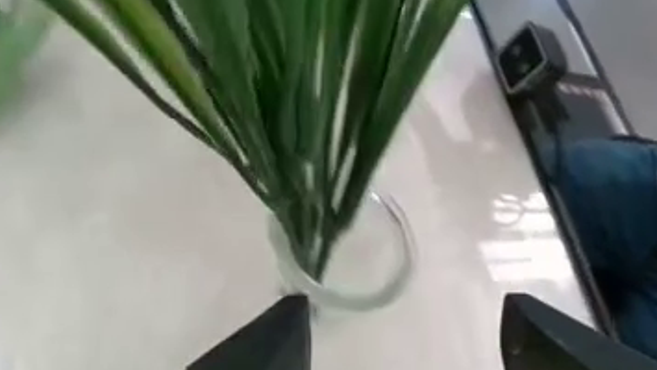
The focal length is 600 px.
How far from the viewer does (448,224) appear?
39.9 centimetres

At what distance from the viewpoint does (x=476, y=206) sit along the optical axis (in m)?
0.421

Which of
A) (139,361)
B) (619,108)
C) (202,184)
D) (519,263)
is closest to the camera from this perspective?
(139,361)

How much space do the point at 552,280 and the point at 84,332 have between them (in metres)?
0.305

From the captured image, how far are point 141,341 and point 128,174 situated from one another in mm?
91

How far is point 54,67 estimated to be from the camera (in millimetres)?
336

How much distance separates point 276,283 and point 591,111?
6.866 ft

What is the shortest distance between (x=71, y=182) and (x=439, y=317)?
0.216m

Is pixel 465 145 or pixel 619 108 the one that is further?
pixel 619 108

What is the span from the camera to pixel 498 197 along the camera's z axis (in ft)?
1.436

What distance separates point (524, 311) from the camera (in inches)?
3.71

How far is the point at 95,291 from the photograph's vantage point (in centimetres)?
27.7

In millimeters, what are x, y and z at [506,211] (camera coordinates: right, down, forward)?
(130, 20, 431)

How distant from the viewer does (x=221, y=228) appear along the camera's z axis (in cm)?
32.4

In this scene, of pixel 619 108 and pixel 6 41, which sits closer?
pixel 6 41

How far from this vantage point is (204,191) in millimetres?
333

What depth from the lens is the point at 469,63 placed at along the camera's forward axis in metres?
0.517

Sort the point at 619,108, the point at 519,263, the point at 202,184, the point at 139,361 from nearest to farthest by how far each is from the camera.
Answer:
the point at 139,361, the point at 202,184, the point at 519,263, the point at 619,108

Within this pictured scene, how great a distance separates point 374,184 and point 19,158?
8.05 inches

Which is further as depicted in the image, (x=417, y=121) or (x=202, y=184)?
(x=417, y=121)

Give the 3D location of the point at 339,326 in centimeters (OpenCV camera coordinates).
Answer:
(0.6, 7.7, 32.1)

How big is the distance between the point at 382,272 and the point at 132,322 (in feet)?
0.478

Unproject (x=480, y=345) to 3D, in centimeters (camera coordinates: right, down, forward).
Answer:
(9.2, 9.7, 35.5)
